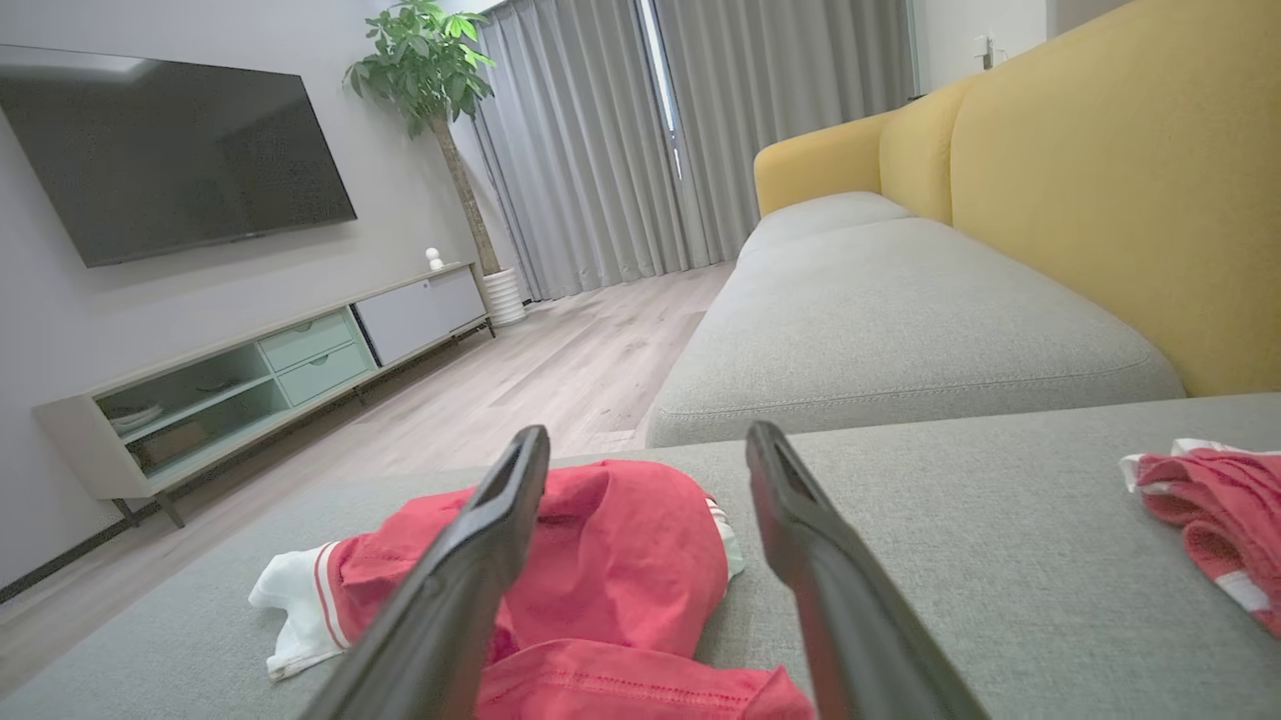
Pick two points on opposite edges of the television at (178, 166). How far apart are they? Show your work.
Real size ≈ 73.5 cm
Opposite edges: (159, 61), (193, 247)
Size in the image = √((193 − 159)² + (247 − 61)²) = 189 px
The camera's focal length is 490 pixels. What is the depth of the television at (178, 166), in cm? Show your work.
Distance = focal length × real size / size in the image = 490 × 73.5 / 189 = 190.6 cm
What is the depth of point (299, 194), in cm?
228.9
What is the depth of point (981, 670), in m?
0.188
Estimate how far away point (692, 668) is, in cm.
18.5
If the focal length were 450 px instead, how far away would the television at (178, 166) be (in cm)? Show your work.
Distance = focal length × real size / size in the image = 450 × 73.5 / 189 = 175.0 cm
